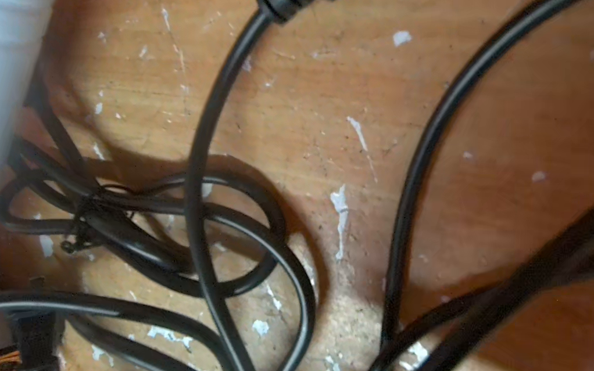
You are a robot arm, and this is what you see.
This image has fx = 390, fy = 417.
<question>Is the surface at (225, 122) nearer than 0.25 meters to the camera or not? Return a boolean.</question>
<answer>true</answer>
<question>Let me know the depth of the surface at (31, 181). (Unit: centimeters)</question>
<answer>17.0 centimeters</answer>
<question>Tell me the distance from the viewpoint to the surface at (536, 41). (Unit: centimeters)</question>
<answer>8.5 centimeters</answer>
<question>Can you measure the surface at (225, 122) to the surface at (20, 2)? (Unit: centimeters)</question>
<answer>6.3 centimeters</answer>
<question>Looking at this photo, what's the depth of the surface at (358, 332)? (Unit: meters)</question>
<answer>0.121 meters</answer>
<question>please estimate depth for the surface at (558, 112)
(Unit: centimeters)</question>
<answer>8.5 centimeters</answer>
